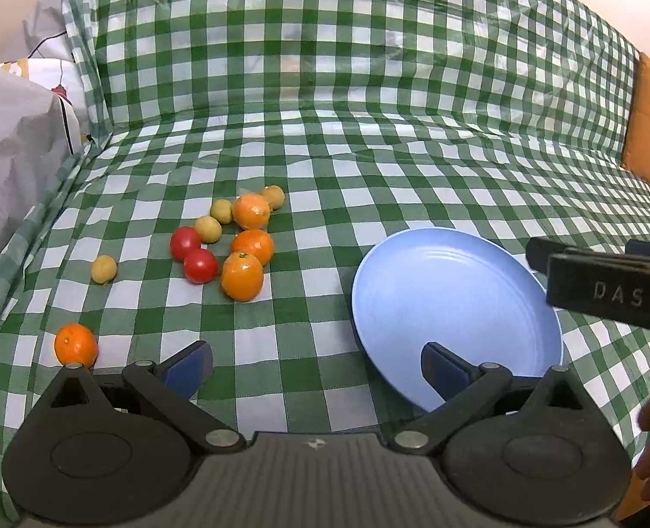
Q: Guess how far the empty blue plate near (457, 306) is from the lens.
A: Approximately 27.6 cm.
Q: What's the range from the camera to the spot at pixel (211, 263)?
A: Approximately 26.6 cm.
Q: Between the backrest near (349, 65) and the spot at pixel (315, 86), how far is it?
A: Approximately 7.3 cm.
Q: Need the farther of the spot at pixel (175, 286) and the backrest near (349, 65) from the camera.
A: The backrest near (349, 65).
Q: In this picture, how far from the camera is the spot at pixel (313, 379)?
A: Approximately 22.1 cm.
